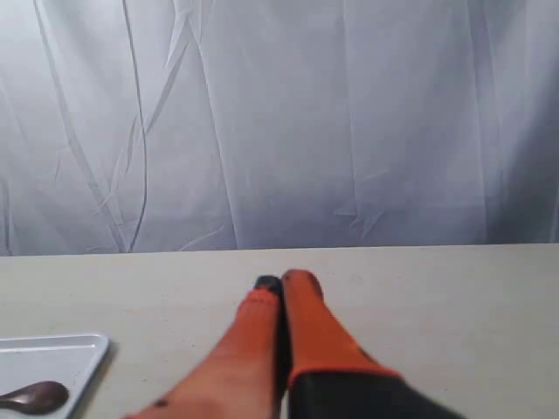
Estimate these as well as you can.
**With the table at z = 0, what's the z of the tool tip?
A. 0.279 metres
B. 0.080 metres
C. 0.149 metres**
A

